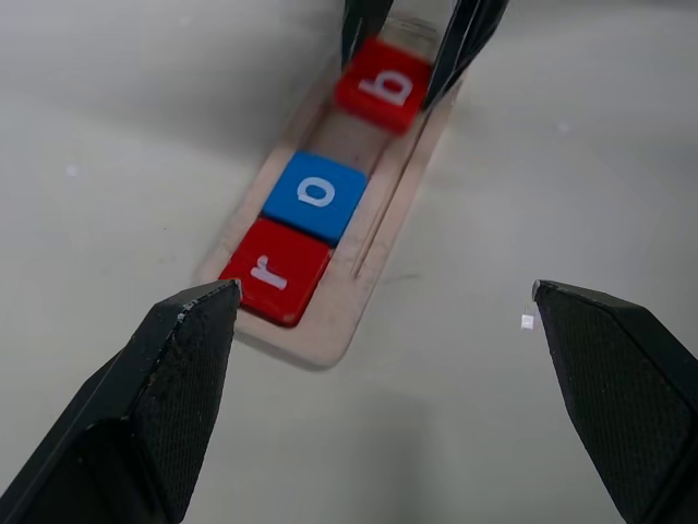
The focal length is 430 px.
The point at (369, 260) from the point at (192, 413), distance, in cm? No need to be exact.

About 10 cm apart.

How far back from the lens is the point at (464, 169), in cm? No need to be exact.

Depth: 18 cm.

Estimate depth: the point at (369, 260). (Unit: cm) No need to be exact.

I'd say 16 cm.

camera distance: the point at (165, 395) less than the point at (286, 376)?

Yep

Depth check: which is nearer the camera, the point at (380, 362) or the point at (192, 413)?

The point at (192, 413) is nearer.

Tell me if the point at (185, 149) is nearer to the camera than 14 cm.

Nope

Please determine how far apart the point at (165, 395) and the point at (464, 169) are. (Unit: cm) No need to be exact.

That's roughly 15 cm.

